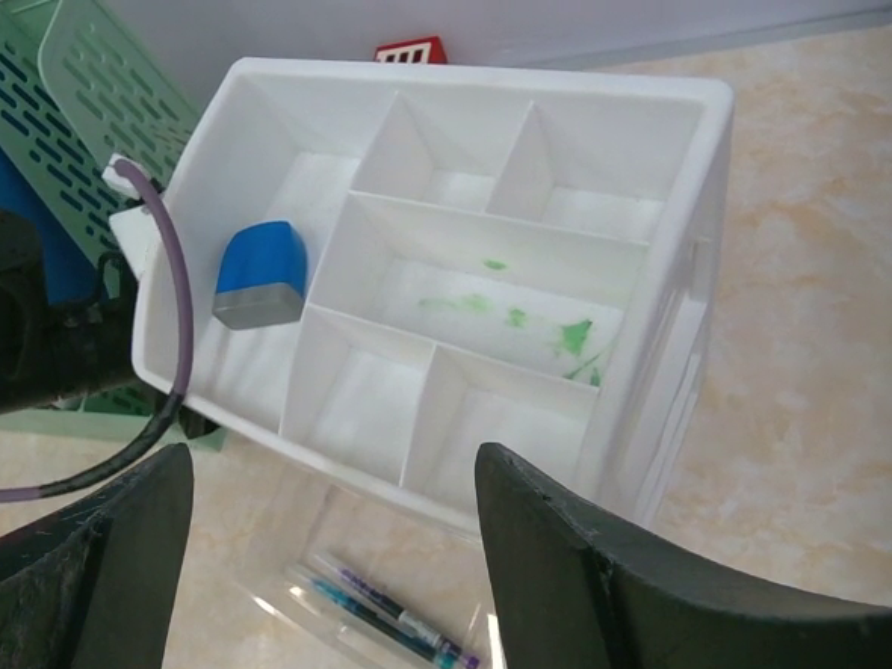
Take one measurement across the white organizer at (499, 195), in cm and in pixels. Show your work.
True size ~ 18.3 cm
Edge pixels: (429, 519), (453, 66)
Size in pixels = sqrt((453 - 429)**2 + (519 - 66)**2) = 454 px
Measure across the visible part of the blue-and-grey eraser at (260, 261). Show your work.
True size ~ 5.4 cm
Edge pixels: (260, 224), (260, 325)
Size in pixels = 325 - 224 = 101 px
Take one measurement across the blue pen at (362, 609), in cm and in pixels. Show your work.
True size ~ 12.3 cm
Edge pixels: (312, 578), (452, 665)
Size in pixels = sqrt((452 - 312)**2 + (665 - 578)**2) = 165 px
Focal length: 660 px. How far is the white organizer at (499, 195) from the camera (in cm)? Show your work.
Distance from the camera = focal length * true size / size in pixels = 660 * 18.3 / 454 = 26.6 cm
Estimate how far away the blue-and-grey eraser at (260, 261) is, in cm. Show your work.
Distance from the camera = focal length * true size / size in pixels = 660 * 5.4 / 101 = 35.3 cm
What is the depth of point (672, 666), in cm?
6.2
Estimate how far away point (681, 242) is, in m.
0.210
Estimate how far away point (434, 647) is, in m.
0.437
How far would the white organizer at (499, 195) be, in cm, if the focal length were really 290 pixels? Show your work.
Distance from the camera = focal length * true size / size in pixels = 290 * 18.3 / 454 = 11.7 cm
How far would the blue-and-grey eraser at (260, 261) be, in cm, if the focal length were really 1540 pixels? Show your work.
Distance from the camera = focal length * true size / size in pixels = 1540 * 5.4 / 101 = 82.3 cm
